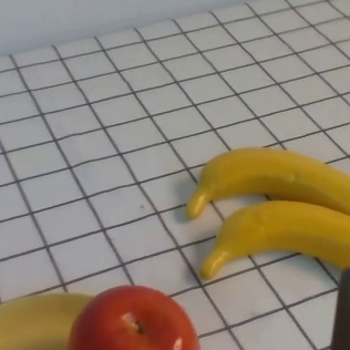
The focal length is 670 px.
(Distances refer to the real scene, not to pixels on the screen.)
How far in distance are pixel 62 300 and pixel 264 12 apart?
0.464 meters

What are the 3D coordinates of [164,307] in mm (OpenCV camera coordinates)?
(-6, 79, 399)

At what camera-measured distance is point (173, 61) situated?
715mm

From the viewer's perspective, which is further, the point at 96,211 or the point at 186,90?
the point at 186,90

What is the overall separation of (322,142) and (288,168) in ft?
0.293

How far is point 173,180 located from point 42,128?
0.141 meters

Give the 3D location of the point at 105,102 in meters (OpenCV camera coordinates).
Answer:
(-0.069, -0.072, 0.661)

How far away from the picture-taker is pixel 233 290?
1.645 ft

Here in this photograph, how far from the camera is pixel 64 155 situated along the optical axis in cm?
60.3

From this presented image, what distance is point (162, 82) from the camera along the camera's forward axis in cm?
68.8

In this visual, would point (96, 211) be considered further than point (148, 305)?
Yes

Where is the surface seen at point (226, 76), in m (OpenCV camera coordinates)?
(0.053, -0.103, 0.699)

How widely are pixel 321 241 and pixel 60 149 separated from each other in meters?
0.248

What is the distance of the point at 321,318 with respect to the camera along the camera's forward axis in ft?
1.597

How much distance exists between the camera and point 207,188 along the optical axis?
1.813 ft

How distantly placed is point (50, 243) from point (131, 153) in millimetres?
125

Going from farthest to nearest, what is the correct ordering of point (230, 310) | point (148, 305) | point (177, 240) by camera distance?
point (177, 240) → point (230, 310) → point (148, 305)

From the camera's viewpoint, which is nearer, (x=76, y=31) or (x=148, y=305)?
(x=148, y=305)

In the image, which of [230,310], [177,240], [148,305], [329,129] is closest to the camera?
[148,305]

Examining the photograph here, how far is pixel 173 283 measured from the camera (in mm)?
503

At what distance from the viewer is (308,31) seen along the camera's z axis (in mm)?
762

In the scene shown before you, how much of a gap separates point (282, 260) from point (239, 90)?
8.63 inches

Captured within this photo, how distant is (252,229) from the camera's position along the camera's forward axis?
0.507 m
